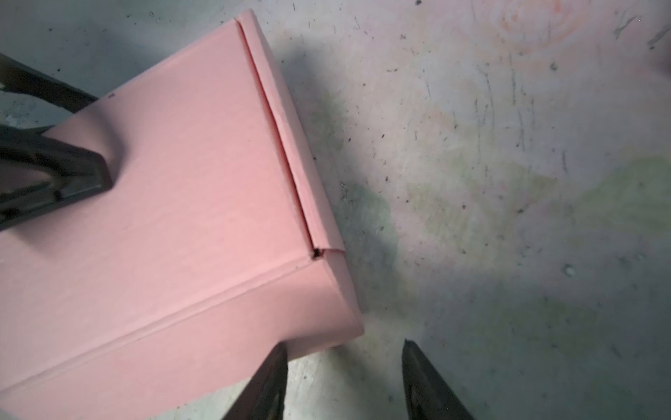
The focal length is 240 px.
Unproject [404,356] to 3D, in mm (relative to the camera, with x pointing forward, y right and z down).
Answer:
(89, 24, 48)

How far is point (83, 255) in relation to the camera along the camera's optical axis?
0.097 metres

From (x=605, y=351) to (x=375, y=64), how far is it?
0.522 ft

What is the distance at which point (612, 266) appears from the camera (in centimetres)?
9.8

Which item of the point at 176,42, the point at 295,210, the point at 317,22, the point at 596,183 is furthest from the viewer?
the point at 176,42

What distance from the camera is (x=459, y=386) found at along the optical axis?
0.334 ft

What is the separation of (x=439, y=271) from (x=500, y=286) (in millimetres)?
26

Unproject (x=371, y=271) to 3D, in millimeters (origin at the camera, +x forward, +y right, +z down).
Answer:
(116, 15, 23)

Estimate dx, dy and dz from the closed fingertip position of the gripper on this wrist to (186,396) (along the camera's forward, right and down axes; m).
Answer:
(0.002, -0.063, 0.017)

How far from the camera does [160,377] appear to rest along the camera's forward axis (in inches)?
3.61

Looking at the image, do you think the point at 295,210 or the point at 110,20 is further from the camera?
the point at 110,20

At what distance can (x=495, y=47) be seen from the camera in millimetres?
119

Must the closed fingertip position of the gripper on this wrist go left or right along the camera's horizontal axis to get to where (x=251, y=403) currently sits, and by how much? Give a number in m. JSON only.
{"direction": "left", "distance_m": 0.024}

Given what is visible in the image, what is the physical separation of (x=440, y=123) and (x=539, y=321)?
94 mm

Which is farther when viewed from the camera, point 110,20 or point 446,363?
point 110,20

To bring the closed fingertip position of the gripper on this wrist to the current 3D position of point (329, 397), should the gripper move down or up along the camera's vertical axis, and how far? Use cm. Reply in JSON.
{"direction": "down", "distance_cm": 2.7}

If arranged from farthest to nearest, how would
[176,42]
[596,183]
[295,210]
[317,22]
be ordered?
[176,42] → [317,22] → [596,183] → [295,210]

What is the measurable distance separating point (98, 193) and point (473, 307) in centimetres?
16.5

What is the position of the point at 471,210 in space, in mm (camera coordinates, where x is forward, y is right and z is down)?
(111, 61, -4)

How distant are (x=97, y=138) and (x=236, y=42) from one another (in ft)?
0.245

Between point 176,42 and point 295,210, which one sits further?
point 176,42

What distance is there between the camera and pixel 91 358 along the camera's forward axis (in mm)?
89

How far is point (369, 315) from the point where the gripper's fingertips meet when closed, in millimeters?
25

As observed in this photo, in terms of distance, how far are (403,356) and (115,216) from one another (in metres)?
0.126

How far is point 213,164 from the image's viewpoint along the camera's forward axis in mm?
92

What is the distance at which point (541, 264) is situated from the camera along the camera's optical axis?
103mm

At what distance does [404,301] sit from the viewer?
11.1cm
